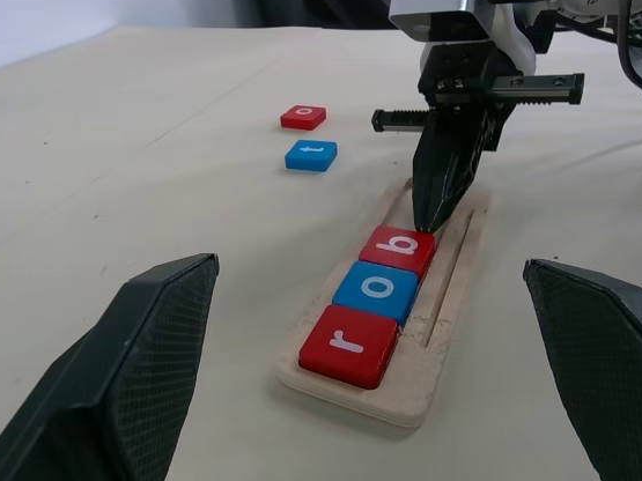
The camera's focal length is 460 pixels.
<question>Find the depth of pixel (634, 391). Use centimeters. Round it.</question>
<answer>Roughly 6 cm</answer>
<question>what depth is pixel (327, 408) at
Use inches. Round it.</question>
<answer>Roughly 7 in</answer>
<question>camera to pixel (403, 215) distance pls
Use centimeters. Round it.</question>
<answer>Roughly 24 cm</answer>
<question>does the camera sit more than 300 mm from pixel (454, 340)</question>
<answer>No</answer>
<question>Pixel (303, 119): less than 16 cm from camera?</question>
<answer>No</answer>
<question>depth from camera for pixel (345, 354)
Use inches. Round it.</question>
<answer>Roughly 6 in</answer>
